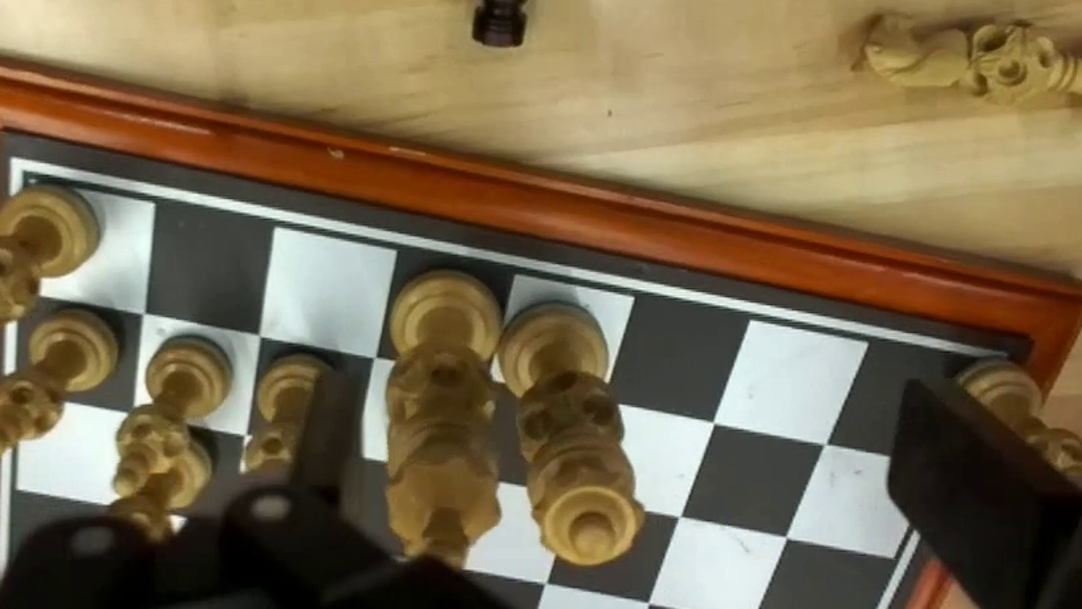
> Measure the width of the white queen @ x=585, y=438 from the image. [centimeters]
About 2.9 centimeters
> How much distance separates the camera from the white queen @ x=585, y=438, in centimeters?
About 24.8 centimeters
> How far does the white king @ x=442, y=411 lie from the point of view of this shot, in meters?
About 0.247 meters
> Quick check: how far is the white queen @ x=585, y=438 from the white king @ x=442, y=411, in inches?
About 1.5 inches
